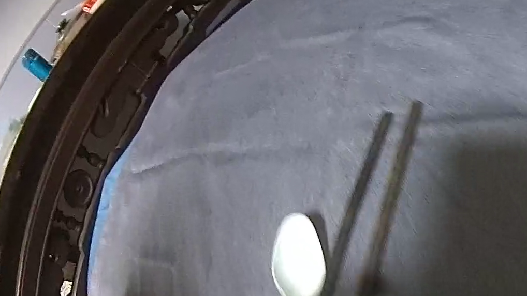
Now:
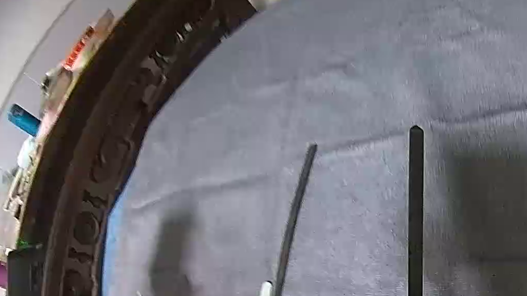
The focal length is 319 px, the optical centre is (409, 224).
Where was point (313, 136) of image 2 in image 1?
[387, 102]
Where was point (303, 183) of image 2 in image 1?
[370, 165]
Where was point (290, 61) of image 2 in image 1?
[352, 10]
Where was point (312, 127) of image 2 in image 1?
[385, 89]
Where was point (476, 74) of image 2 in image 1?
out of view
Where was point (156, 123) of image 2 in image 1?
[174, 75]
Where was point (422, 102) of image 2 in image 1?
out of view
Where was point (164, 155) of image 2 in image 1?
[176, 112]
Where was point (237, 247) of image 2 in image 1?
[255, 246]
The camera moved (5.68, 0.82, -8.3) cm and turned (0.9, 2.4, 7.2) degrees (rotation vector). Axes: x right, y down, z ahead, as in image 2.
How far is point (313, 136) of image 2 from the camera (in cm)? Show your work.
In image 1: (387, 102)
Lens distortion: too large to triangulate
Depth ≈ 27.7 cm
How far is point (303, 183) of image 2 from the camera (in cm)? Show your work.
In image 1: (370, 165)
Lens distortion: too large to triangulate
Depth ≈ 26.3 cm
